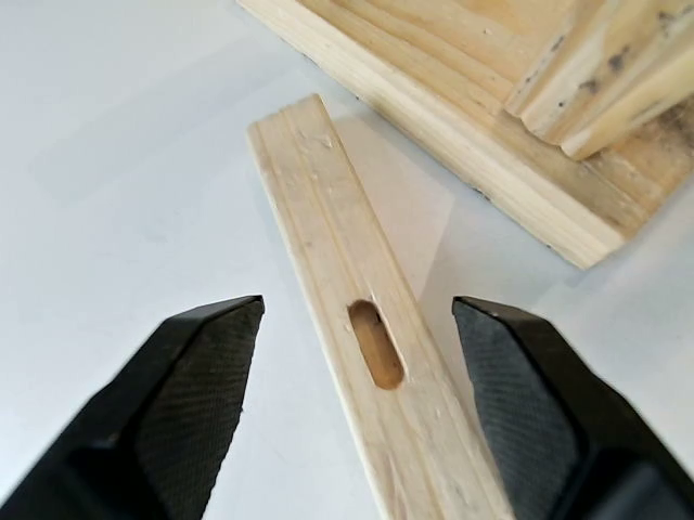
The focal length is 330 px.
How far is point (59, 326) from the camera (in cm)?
14.0
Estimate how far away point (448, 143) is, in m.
0.142
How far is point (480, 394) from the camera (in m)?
0.080
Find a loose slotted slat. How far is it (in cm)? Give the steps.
Pixel: (369, 337)
Opposite edges: (322, 344), (415, 304)
Apparent size = √((415 - 322)² + (344 - 304)²) = 101 px
True size ≈ 3.4 cm
Distance = focal length · true size / apparent size = 330 · 3.4 / 101 = 11.1 cm
